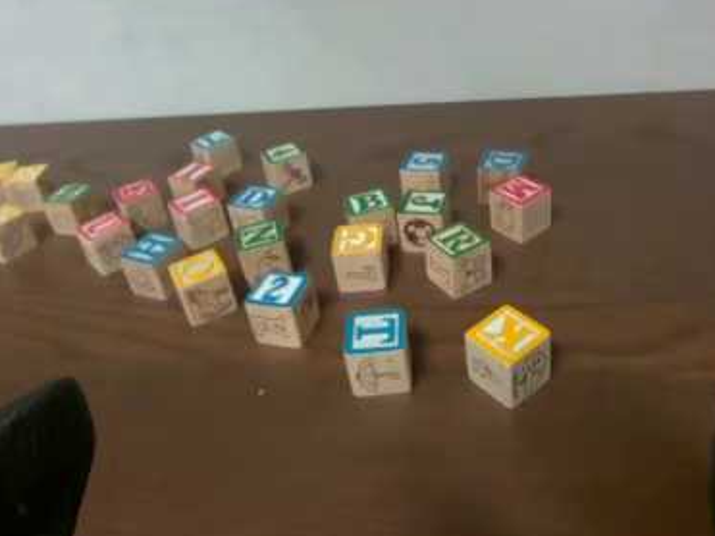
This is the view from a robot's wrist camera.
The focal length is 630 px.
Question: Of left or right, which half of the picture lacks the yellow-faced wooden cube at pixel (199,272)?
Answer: right

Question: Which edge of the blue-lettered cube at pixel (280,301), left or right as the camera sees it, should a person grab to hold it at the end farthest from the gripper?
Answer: left

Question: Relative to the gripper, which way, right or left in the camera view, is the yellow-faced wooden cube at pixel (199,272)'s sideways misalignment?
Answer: left

